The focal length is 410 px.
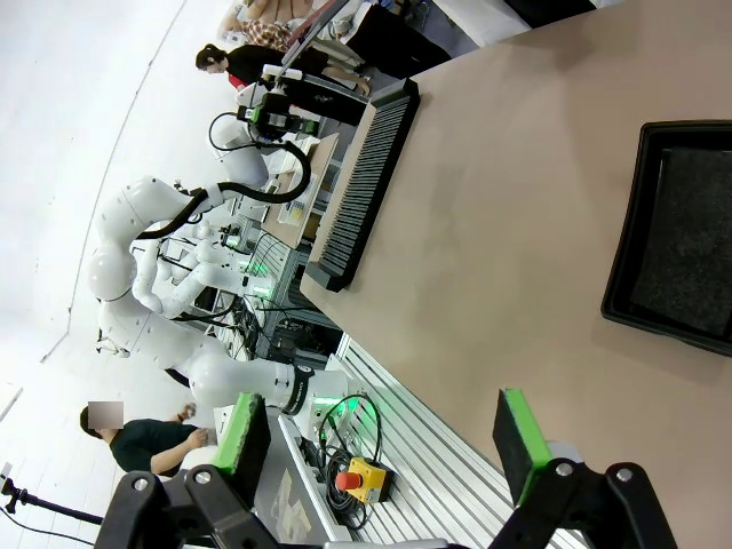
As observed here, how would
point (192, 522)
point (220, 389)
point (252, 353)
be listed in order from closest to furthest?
point (192, 522), point (220, 389), point (252, 353)

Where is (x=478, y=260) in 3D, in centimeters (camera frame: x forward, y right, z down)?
(52.9, 14.6, -2.9)

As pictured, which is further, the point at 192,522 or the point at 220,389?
the point at 220,389

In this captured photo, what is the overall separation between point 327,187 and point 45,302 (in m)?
4.215

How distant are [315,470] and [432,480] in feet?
1.521

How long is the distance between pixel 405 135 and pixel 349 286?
339 mm

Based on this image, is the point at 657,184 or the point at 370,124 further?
the point at 370,124

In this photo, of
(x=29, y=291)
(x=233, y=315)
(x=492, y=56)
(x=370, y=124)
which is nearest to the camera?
(x=492, y=56)

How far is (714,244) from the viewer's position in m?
0.244

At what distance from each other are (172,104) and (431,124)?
453.0 cm

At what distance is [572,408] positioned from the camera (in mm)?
343

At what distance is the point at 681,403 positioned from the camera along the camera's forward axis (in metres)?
0.249

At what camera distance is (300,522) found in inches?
36.63

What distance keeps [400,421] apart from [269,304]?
127.1 cm

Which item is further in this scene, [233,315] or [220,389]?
[233,315]

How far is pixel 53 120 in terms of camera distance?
3469mm

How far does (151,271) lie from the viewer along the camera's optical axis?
1.926 m

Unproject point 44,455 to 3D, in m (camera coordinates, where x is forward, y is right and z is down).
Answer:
(2.335, -2.583, 1.386)

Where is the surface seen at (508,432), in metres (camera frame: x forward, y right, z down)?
(0.117, 0.043, 0.047)

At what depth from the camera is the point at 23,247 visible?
360.7cm

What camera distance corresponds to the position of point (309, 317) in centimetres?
211.4

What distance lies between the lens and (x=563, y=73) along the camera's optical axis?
463mm

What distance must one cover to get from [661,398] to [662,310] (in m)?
0.072
